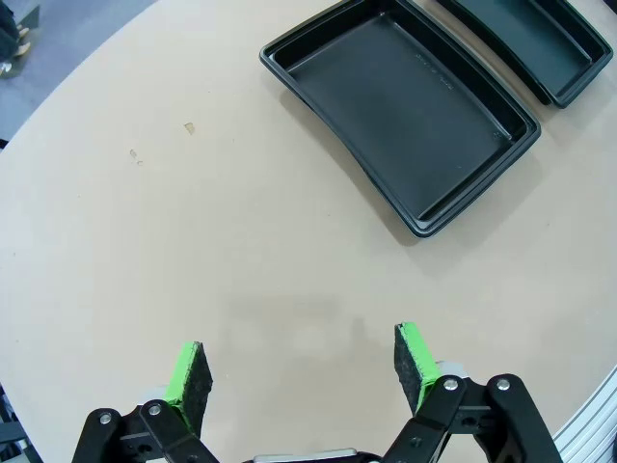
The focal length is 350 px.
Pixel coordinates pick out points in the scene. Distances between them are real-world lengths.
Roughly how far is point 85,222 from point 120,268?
0.201ft

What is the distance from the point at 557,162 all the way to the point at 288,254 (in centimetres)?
24.3

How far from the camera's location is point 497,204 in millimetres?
243

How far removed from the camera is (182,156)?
0.894 feet

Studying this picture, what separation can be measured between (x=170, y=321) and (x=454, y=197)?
230 millimetres

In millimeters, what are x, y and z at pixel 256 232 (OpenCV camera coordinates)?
(-38, -2, 257)

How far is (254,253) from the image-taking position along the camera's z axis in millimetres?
255

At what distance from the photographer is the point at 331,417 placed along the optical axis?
0.763ft

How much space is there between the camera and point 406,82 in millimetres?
262

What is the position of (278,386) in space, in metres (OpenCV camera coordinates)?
(-0.021, 0.110, 0.239)

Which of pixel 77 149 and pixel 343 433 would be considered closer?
pixel 343 433

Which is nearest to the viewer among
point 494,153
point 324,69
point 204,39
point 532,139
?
point 532,139

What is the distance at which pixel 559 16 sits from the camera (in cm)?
24.4

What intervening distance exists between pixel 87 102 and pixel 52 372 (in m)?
0.28

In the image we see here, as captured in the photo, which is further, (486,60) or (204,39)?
(204,39)

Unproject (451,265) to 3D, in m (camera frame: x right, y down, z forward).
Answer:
(0.106, 0.022, 0.240)

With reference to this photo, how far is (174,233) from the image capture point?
0.864 ft

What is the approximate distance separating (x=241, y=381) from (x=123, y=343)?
0.351 ft

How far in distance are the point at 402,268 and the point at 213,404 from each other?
0.18 meters

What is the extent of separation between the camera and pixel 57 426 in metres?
0.25

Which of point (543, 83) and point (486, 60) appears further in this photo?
point (486, 60)

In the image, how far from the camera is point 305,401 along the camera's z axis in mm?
236

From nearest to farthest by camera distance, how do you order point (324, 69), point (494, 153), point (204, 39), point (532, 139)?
point (532, 139) → point (494, 153) → point (324, 69) → point (204, 39)
